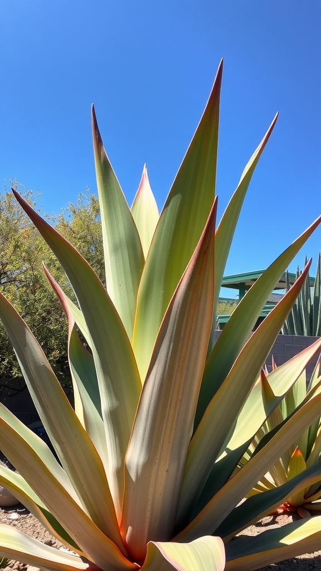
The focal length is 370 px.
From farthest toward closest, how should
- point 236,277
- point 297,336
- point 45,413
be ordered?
point 236,277, point 297,336, point 45,413

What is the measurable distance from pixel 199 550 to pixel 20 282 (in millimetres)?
4684

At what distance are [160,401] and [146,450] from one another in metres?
0.13

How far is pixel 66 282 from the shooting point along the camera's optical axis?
5402mm

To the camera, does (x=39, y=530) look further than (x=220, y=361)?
Yes

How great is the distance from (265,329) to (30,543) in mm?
774

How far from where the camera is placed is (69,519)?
809 millimetres

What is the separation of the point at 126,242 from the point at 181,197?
0.72 ft

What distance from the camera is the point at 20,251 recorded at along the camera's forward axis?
5039mm

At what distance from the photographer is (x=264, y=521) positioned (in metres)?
1.87

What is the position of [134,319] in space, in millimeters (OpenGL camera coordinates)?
(-74, -97, -1043)

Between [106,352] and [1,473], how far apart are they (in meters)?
0.49

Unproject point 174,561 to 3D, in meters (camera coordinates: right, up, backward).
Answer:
(0.02, -0.44, -0.59)

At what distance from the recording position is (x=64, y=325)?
15.1 ft

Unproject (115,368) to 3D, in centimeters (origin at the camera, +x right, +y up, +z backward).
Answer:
(-11, -20, -88)

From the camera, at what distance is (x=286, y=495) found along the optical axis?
916 millimetres

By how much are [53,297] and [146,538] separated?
13.3ft

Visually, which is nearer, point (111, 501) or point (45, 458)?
point (111, 501)

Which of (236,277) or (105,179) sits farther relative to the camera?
(236,277)

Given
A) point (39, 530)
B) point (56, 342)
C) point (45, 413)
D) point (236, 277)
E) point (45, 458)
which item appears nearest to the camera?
point (45, 413)

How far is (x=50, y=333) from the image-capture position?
14.5 ft

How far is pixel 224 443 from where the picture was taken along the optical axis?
3.38 feet

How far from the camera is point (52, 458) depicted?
3.59ft
